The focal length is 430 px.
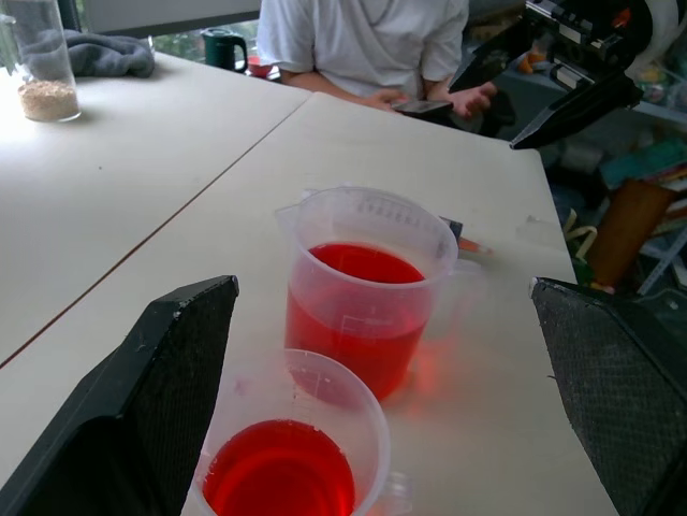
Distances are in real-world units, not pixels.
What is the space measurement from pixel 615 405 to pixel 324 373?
0.13 m

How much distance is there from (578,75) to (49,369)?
1.187ft

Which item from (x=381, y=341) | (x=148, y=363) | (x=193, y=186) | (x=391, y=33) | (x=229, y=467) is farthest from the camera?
(x=391, y=33)

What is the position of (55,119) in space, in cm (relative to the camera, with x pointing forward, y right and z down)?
(47.5, -32.9, -16.0)

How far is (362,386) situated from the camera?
17.8 centimetres

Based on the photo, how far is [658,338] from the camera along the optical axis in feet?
0.22

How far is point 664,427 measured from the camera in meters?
0.06

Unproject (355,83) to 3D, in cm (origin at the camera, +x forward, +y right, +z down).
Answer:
(97.0, 2.7, -40.8)

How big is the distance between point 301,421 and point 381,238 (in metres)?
0.13

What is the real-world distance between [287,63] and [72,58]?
0.47 metres

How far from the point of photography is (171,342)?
0.07 meters

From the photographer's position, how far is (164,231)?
354 millimetres

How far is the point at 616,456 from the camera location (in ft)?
0.23

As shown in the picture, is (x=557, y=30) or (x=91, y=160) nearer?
(x=557, y=30)

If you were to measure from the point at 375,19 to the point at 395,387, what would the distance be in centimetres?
86.9

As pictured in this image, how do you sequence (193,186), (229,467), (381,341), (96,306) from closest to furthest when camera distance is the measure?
1. (229,467)
2. (381,341)
3. (96,306)
4. (193,186)

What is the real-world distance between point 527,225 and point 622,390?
44.1cm

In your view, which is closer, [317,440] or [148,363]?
[148,363]

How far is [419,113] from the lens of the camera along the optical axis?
2.484ft

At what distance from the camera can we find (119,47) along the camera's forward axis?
2.002ft

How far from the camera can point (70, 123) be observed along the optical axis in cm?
47.5

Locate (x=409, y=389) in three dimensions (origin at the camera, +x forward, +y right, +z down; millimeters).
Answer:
(276, 43, 85)

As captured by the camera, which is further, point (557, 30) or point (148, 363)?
point (557, 30)
